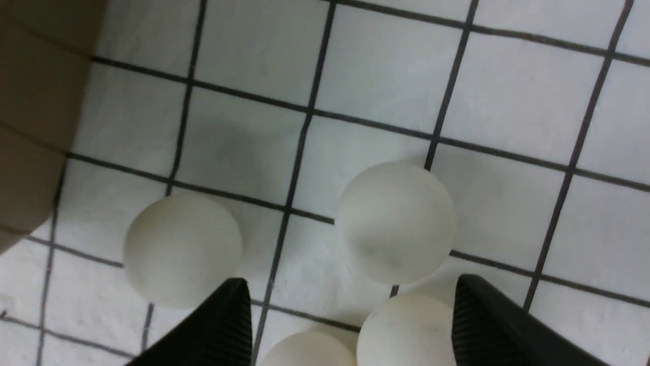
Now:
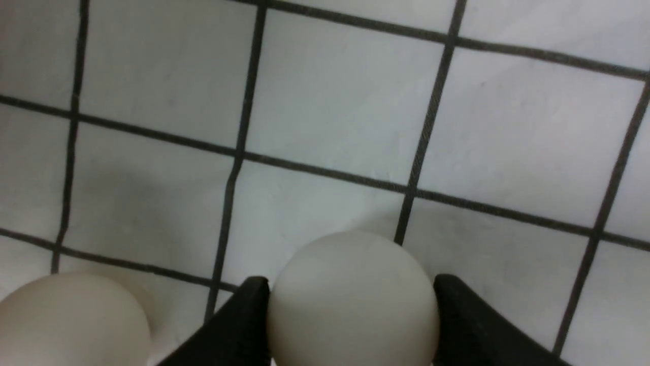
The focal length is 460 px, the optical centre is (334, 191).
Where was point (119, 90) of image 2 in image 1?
[223, 63]
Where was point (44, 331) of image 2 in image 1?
[181, 224]
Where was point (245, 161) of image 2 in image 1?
[314, 116]
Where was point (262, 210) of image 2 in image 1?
[325, 152]
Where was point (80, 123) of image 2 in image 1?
[194, 87]
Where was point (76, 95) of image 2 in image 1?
[192, 66]
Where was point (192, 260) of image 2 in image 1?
[272, 190]
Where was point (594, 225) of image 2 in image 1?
[569, 163]
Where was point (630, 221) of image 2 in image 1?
[596, 159]
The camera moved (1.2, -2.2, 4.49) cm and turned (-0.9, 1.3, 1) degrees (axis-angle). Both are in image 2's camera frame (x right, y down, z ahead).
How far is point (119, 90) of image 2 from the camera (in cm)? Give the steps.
Same point in image 1: (223, 63)
Lens distortion: small
Corrected for the turn = (223, 63) rotated by (0.9, -1.3, -1) degrees = (209, 56)
Shift in x = 209 - 119 = 90 px
Pixels from centre = 209 - 334 = -125 px
Depth = (focal length · move right - pixels from centre · move ahead) / shift = (460 · 1.2 - (-125) · 4.49) / 90 = (552 - (-561.25)) / 90 = 1113.25 / 90 = 12.4 cm
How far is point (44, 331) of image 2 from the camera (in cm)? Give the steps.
Same point in image 1: (181, 224)
Lens distortion: small
Corrected for the turn = (181, 224) rotated by (0.9, -1.3, -1) degrees = (170, 220)
Shift in x = 170 - 44 = 126 px
Pixels from centre = 170 - 334 = -164 px
Depth = (focal length · move right - pixels from centre · move ahead) / shift = (460 · 1.2 - (-164) · 4.49) / 126 = (552 - (-736.36)) / 126 = 1288.36 / 126 = 10.2 cm
